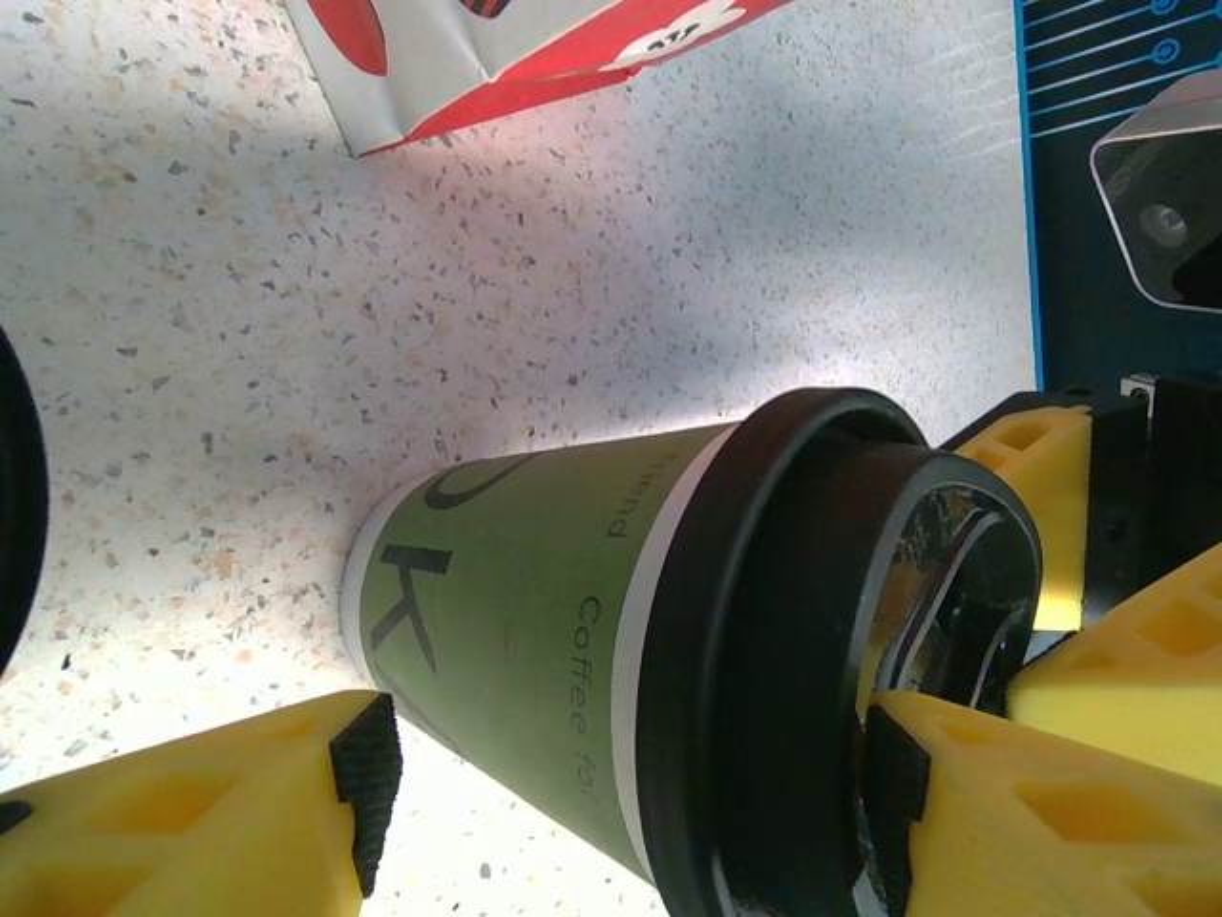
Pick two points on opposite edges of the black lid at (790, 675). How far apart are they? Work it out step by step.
True span ~ 6.5 cm
Edge pixels: (655, 879), (939, 454)
Apparent span = sqrt((939 - 655)**2 + (879 - 454)**2) = 511 px
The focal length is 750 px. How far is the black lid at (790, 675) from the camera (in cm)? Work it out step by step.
Depth = focal length * true span / apparent span = 750 * 6.5 / 511 = 9.5 cm
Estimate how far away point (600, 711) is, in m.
0.095
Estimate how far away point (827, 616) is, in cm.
8.2
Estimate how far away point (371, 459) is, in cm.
17.4
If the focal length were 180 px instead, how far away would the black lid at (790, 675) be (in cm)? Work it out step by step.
Depth = focal length * true span / apparent span = 180 * 6.5 / 511 = 2.3 cm
